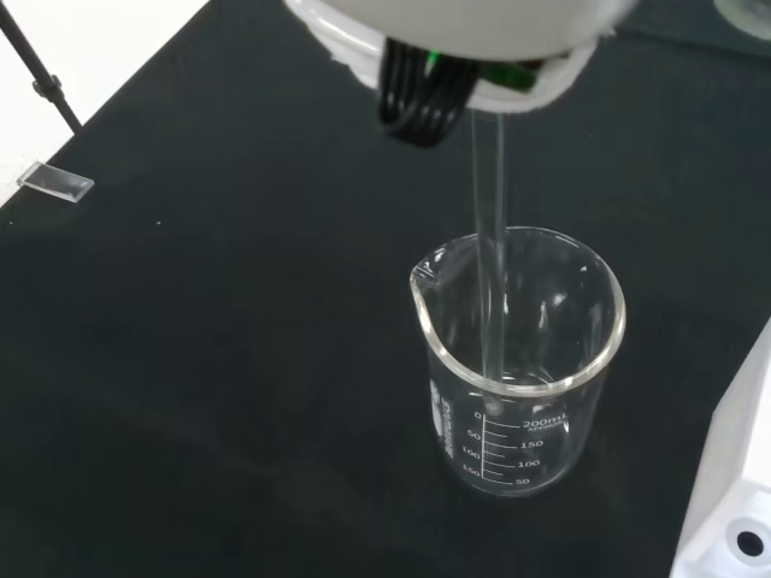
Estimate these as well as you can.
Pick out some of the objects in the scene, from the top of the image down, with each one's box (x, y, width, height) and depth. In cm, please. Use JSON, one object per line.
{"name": "black tripod", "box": [0, 0, 82, 132], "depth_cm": 104.9}
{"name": "clear plastic piece", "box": [17, 163, 77, 39], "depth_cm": 44.1}
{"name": "clear glass beaker", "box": [411, 228, 214, 268], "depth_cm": 27.4}
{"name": "white plastic device", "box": [671, 322, 100, 256], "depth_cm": 28.8}

